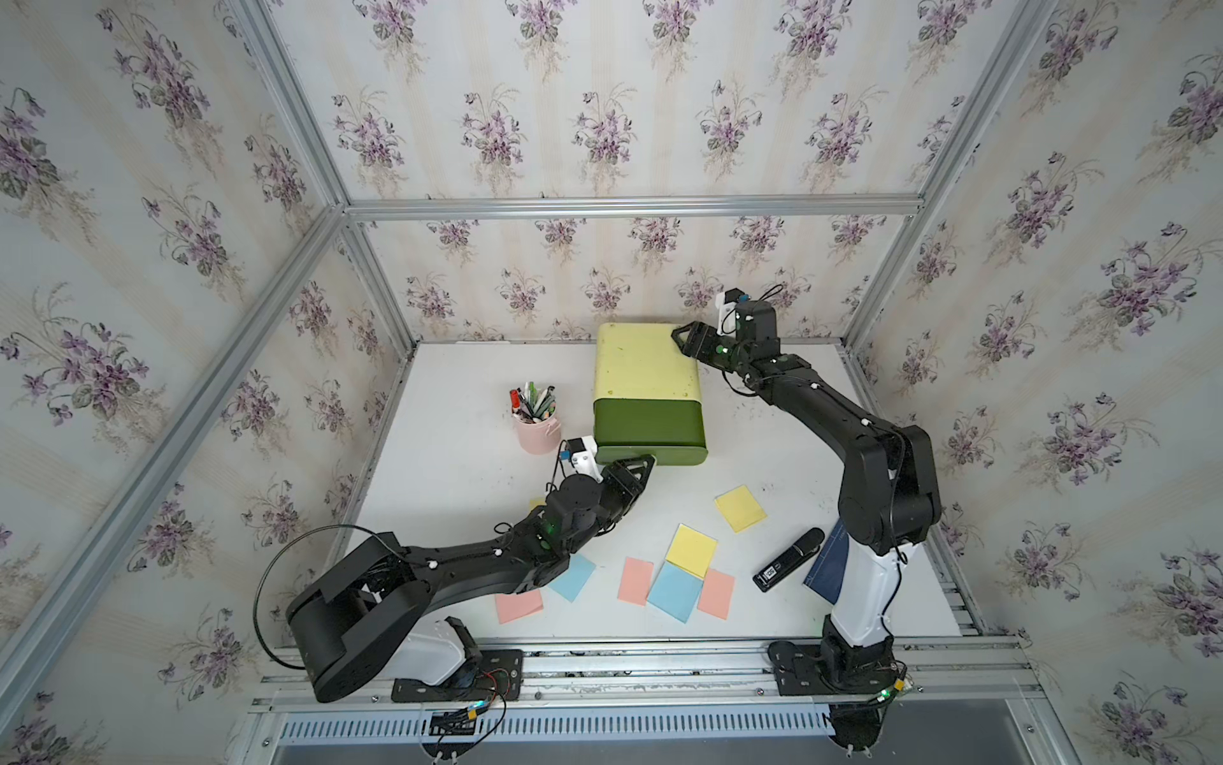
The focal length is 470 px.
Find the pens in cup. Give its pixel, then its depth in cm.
(529, 403), 98.1 cm
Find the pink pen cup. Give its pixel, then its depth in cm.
(541, 437), 96.2 cm
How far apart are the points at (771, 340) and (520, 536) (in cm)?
48.3
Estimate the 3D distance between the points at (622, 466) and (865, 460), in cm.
35.0
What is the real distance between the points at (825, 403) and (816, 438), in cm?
5.1
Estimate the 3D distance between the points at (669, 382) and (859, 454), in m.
0.397
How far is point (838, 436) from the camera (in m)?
0.569
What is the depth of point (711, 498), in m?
0.946
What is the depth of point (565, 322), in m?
1.226
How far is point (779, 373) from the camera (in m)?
0.685
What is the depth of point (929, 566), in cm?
86.9
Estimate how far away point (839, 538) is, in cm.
88.8
